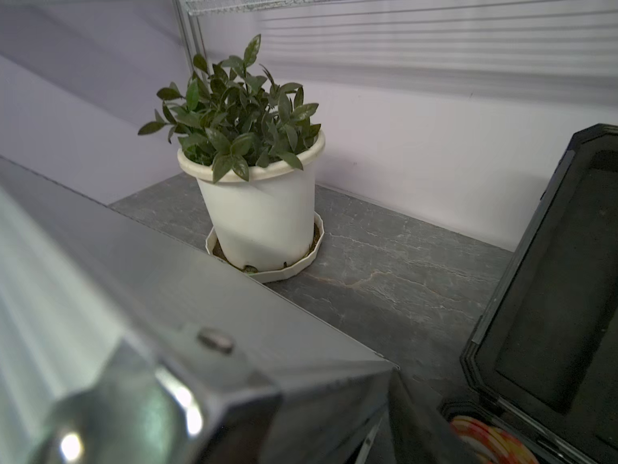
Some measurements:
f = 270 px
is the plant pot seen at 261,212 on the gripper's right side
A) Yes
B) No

B

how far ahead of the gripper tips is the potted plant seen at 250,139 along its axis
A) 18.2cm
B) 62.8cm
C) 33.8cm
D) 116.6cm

A

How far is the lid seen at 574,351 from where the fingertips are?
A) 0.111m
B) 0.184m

B

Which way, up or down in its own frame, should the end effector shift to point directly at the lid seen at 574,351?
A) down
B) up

A

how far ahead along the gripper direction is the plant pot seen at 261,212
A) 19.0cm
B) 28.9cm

A

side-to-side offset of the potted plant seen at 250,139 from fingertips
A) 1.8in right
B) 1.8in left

B

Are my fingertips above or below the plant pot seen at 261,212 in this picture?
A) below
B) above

A

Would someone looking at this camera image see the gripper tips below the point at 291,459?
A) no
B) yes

A

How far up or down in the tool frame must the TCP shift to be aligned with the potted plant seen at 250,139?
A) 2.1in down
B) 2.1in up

B

